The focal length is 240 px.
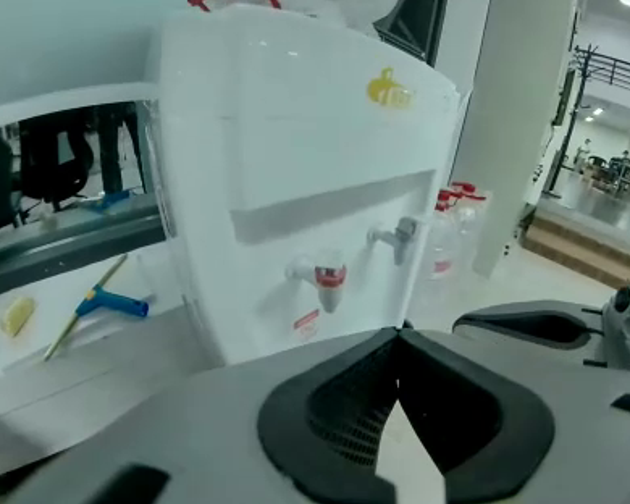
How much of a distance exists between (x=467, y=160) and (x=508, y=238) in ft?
1.586

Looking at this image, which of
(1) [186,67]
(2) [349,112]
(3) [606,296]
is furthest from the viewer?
(3) [606,296]

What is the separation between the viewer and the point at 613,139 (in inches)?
98.08

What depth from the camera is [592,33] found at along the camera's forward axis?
1454mm

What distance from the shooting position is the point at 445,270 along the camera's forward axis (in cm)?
93.9

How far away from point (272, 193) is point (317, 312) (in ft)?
0.601

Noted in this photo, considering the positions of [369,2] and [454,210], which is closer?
[369,2]

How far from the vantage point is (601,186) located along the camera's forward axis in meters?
2.560

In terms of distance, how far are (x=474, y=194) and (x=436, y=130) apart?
0.943 m

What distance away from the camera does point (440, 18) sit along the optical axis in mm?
805

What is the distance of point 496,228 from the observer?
1043 millimetres

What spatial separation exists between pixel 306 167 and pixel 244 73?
6.3 cm

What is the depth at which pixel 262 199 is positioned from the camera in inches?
5.54

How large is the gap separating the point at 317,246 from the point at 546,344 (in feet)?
0.666

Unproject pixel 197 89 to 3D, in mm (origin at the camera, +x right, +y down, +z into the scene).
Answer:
(-56, -67, 94)

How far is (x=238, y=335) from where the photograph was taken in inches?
7.29

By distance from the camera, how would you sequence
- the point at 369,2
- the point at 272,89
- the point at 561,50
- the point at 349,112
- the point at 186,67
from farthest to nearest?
the point at 561,50 → the point at 369,2 → the point at 349,112 → the point at 272,89 → the point at 186,67

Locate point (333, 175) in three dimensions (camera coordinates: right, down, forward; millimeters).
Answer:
(11, -52, 162)

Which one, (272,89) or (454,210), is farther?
(454,210)

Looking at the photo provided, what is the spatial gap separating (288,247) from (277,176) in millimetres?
87

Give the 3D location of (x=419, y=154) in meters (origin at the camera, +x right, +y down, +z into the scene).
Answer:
(0.100, -0.097, 0.213)

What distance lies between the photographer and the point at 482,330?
0.142m

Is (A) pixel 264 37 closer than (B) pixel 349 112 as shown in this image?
Yes
